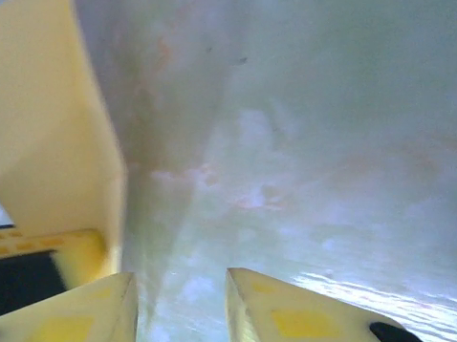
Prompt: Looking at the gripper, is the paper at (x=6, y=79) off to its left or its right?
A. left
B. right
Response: A

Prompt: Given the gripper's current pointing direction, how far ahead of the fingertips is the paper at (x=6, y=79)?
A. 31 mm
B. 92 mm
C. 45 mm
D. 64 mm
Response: B

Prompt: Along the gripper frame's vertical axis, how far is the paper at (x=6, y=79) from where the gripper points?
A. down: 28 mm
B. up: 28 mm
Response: B

